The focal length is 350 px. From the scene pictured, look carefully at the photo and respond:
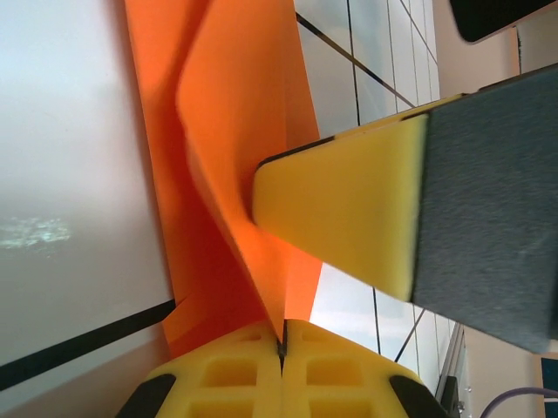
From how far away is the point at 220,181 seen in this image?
0.08 metres

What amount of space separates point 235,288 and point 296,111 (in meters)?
0.08

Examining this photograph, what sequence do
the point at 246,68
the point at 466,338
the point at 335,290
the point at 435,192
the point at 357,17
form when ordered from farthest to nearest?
the point at 466,338 > the point at 357,17 > the point at 335,290 > the point at 246,68 > the point at 435,192

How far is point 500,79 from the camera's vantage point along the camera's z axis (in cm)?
53.5

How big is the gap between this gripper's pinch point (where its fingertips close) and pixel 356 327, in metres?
0.10

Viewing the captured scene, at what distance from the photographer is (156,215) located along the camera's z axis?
82mm

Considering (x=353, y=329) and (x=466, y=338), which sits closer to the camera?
(x=353, y=329)

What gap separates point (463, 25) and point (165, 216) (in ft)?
0.38

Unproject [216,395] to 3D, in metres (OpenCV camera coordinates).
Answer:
(-0.010, 0.032, 0.059)

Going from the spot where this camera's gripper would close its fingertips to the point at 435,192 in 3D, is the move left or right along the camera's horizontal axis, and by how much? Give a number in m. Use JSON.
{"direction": "right", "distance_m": 0.028}

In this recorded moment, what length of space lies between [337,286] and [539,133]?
116 mm

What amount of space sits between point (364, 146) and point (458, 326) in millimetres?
594

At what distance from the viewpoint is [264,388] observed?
2.37 inches

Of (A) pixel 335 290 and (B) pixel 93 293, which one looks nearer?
(B) pixel 93 293

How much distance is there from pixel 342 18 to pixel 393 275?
0.577ft

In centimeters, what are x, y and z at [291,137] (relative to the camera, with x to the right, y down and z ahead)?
(0.6, -2.9, 13.4)

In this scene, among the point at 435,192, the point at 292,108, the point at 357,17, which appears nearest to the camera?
the point at 435,192

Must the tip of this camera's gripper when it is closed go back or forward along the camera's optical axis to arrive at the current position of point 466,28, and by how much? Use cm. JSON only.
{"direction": "forward", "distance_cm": 2.1}

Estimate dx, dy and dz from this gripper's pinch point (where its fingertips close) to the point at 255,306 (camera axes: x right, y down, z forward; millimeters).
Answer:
(-8, -6, 8)

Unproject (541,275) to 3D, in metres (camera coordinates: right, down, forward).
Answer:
(0.052, 0.013, 0.066)

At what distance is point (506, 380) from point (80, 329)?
28.62 inches

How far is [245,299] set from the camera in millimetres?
100

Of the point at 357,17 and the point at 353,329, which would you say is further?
the point at 357,17

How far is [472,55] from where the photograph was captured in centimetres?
54.9

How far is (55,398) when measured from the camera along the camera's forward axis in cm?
6.1

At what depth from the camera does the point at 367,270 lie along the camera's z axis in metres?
0.07

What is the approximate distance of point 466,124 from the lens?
0.203 ft
